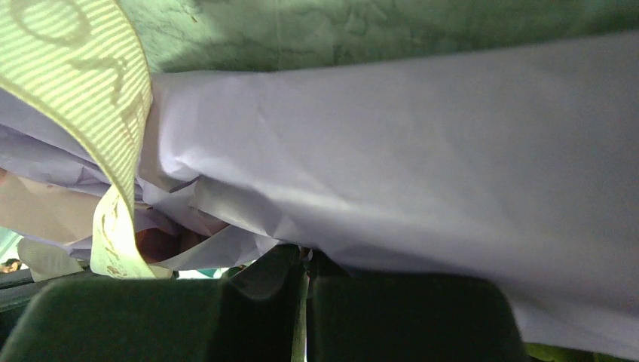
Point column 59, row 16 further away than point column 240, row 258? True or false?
false
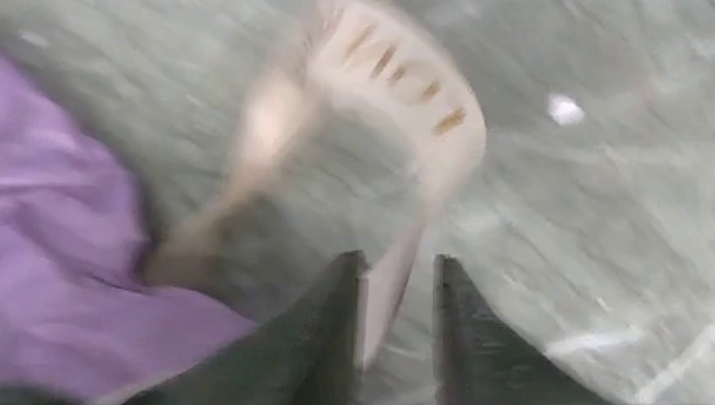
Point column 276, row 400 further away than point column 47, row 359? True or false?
false
